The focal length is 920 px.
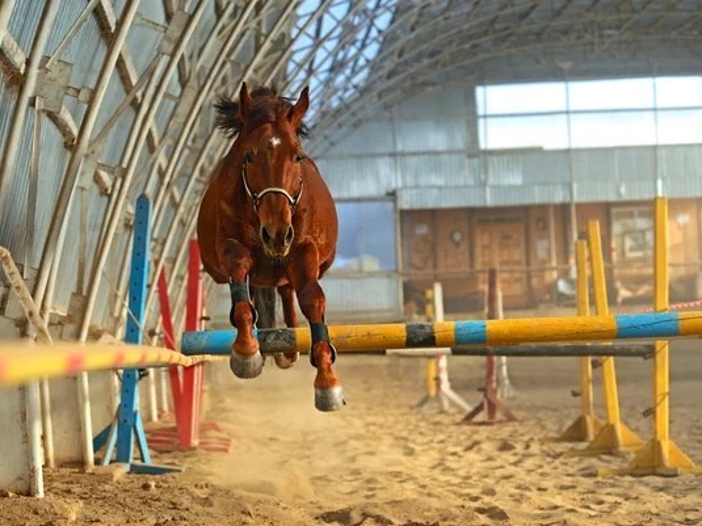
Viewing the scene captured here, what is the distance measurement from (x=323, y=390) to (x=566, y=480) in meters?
5.31

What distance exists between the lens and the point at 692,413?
557 inches

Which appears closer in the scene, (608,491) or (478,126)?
(608,491)

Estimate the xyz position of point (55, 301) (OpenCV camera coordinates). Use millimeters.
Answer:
(-3075, 396, 9576)

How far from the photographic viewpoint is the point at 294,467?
9170mm

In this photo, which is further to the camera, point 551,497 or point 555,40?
point 555,40

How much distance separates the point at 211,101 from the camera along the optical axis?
16.1 metres

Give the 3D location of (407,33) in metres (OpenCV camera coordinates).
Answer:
(1.68, -6.82, 27.22)

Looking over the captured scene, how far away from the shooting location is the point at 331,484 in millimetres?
8463

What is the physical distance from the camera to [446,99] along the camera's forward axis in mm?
31814

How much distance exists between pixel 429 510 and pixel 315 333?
286 cm

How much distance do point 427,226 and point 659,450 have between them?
2315 centimetres

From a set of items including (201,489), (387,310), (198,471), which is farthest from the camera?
(387,310)

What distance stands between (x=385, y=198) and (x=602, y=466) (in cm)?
2227

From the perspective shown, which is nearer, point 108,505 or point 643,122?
point 108,505

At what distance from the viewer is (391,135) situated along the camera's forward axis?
31848mm

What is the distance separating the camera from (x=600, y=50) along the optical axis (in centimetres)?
3033

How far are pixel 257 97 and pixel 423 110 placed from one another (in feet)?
91.1

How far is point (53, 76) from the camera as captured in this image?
21.5 ft

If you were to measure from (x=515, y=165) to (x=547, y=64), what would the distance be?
3770 mm

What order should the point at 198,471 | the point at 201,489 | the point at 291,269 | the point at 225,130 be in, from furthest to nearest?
the point at 198,471, the point at 201,489, the point at 225,130, the point at 291,269

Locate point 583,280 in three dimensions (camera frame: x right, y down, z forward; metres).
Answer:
(2.94, 0.22, 11.57)

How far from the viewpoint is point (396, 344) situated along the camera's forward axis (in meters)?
4.48
